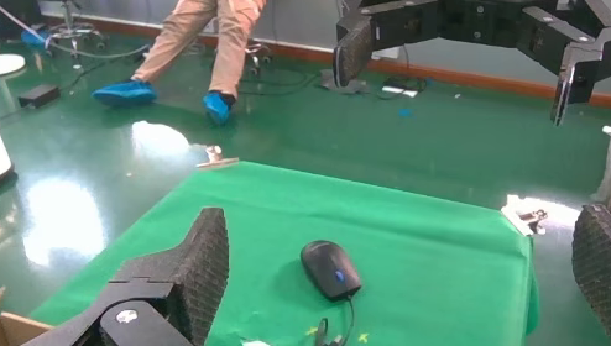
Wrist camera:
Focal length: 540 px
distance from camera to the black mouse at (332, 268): 70.2 centimeters.
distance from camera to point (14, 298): 181.3 centimeters.
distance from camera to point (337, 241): 78.9 centimeters.
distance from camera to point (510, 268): 72.1 centimeters.
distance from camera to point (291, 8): 346.6 centimeters.
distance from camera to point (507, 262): 73.1 centimeters.
